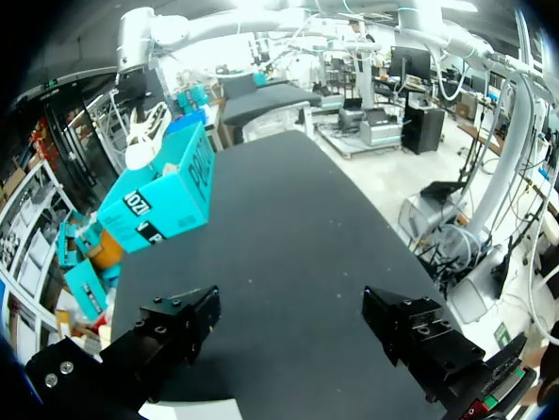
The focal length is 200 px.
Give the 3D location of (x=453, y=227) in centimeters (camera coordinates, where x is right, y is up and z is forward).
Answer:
(82.2, -7.2, 67.3)

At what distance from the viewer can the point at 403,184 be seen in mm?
1484

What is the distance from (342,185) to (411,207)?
28.41 inches

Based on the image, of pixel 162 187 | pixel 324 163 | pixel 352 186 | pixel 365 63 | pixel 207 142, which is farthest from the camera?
pixel 365 63

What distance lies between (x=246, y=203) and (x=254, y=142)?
0.374m

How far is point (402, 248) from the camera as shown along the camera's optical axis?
31.2 cm

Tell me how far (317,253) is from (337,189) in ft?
0.610

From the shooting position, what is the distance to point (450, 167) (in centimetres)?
153.8

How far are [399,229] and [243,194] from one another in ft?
3.303

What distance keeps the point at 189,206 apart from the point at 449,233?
1099mm

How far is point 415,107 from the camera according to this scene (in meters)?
1.474

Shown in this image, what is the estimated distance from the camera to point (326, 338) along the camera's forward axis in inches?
9.35

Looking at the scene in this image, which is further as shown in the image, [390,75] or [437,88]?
[437,88]

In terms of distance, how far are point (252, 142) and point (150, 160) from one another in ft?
1.426

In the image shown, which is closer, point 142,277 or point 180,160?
point 142,277

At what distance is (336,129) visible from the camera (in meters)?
2.248

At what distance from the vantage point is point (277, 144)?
700 mm

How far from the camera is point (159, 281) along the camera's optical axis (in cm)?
36.4

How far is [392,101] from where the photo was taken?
2382mm

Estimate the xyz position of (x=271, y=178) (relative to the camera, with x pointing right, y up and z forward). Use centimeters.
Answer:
(-2.3, 8.5, 54.4)

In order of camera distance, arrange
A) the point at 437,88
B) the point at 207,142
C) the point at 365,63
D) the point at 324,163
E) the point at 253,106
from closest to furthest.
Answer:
1. the point at 324,163
2. the point at 207,142
3. the point at 253,106
4. the point at 365,63
5. the point at 437,88

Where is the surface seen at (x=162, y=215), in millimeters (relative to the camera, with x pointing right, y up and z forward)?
(-274, -10, 410)
